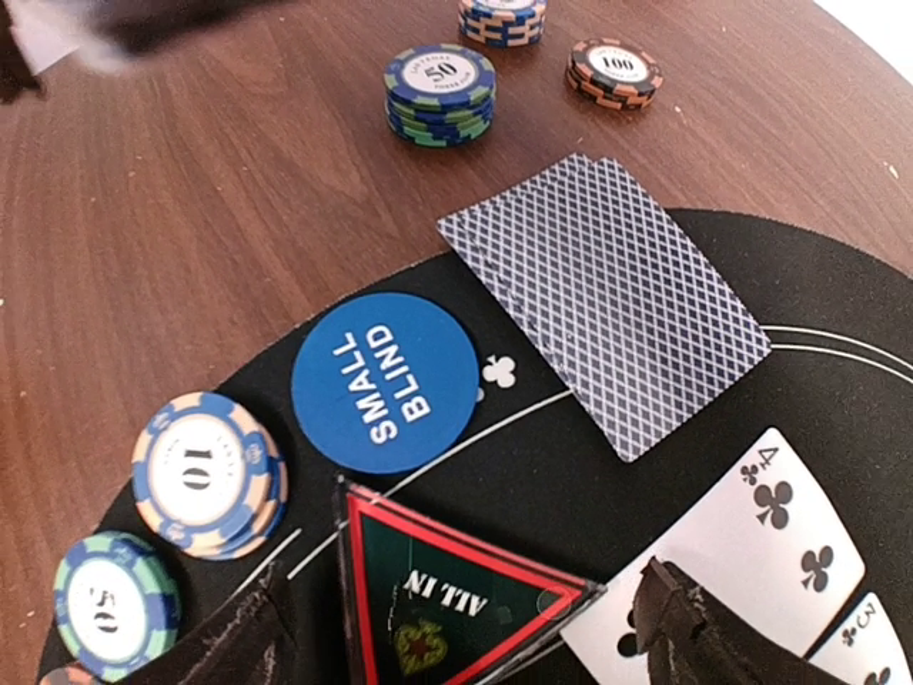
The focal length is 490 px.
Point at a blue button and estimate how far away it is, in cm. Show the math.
Position in the image: (385, 377)
Endpoints: (293, 383), (478, 383)
Apparent size = 478 - 293 = 185 px
Real size ≈ 4.8 cm
Distance = focal length × real size / apparent size = 490 × 4.8 / 185 = 12.7 cm
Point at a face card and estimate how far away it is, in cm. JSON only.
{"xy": [765, 541], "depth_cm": 10.8}
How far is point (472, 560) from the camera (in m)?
0.11
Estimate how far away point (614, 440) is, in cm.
11.7
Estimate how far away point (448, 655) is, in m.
0.10
